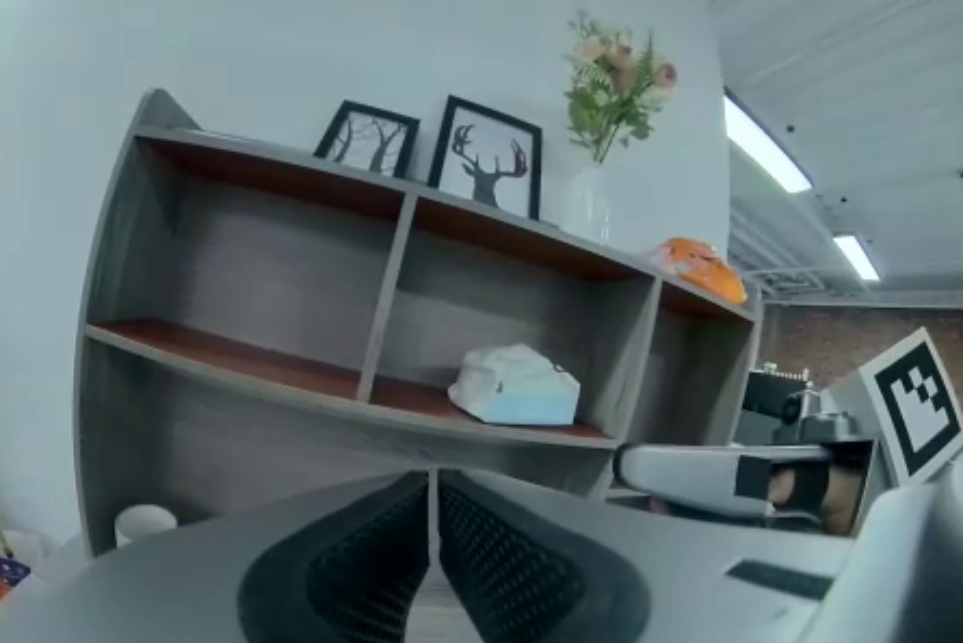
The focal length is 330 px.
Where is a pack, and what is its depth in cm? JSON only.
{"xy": [516, 386], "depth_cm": 34.2}
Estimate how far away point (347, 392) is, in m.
0.316
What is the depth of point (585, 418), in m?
0.425
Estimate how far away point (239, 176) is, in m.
0.341
